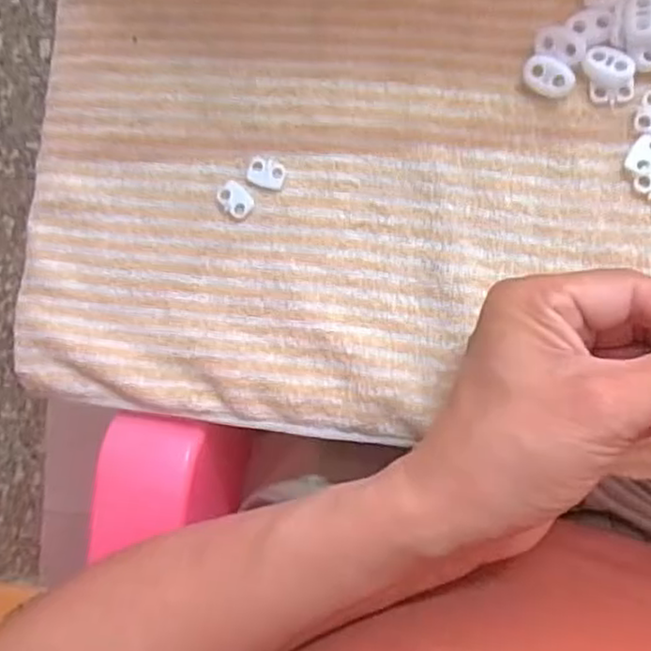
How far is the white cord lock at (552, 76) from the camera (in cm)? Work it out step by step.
Endpoints: (522, 76), (576, 76)
Actual span ≈ 2.4 cm
Span in pixels = 576 − 522 = 54 px
Focal length ≈ 690 px
Depth = focal length × actual span / span in pixels = 690 × 2.4 / 54 = 30.7 cm
